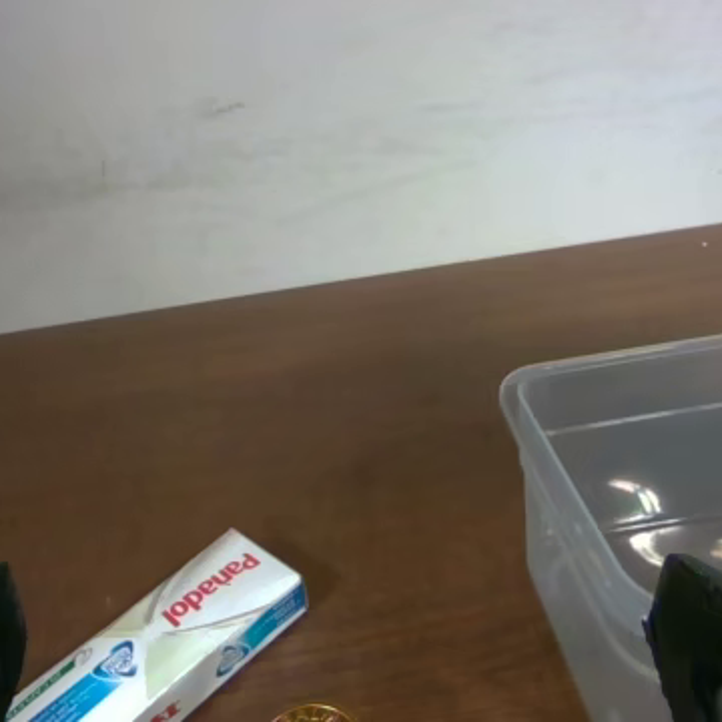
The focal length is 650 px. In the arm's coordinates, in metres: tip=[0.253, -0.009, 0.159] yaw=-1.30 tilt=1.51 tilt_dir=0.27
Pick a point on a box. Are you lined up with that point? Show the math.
Box: pixel (173, 648)
Going straight down, the gripper lands: below the image
Gap right in the image ≈ -0.083 m
Gap up in the image ≈ 0.100 m
Image right, in the arm's axes = (cos(yaw), sin(yaw)) = (cos(-1.30), sin(-1.30)) = (0.267, -0.964)
Image up, in the arm's axes = (-sin(yaw), cos(yaw)) = (0.964, 0.267)
Move = gap right * image right + gap up * image up = -0.083 * (0.267, -0.964) + 0.100 * (0.964, 0.267) = (0.074, 0.107) m
New position = tip + move = (0.253, -0.009) + (0.074, 0.107) = (0.327, 0.098) m
Distance to move = sqrt(0.074^2 + 0.107^2) = 0.130 m
Lined up (within 0.02 m)? 0.130 >= 0.02, so no
